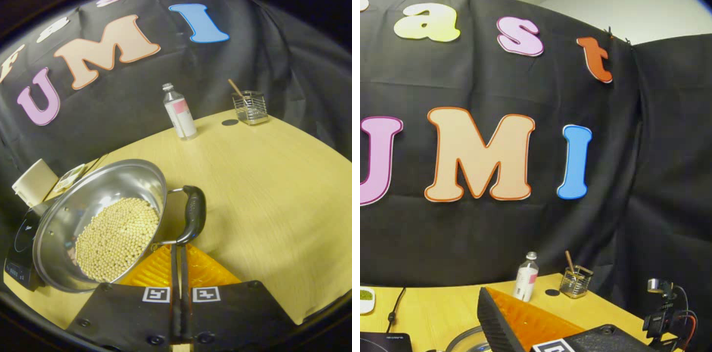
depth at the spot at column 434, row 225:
26.3 inches
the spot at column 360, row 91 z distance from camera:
21.1 inches
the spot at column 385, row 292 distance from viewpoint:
22.0 inches
